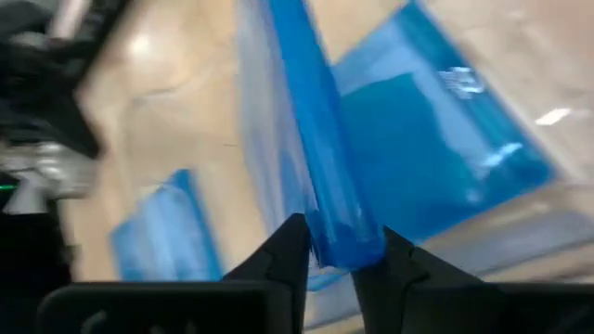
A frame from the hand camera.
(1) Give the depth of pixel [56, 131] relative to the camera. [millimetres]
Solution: The depth is 261 mm.
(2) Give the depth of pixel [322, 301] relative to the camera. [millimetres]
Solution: The depth is 233 mm.
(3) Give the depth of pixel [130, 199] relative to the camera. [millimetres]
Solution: The depth is 396 mm.
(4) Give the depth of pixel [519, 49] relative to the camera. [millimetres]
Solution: The depth is 171 mm.
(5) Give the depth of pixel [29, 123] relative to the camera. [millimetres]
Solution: The depth is 251 mm.
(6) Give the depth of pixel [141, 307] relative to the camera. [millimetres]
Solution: The depth is 36 mm.
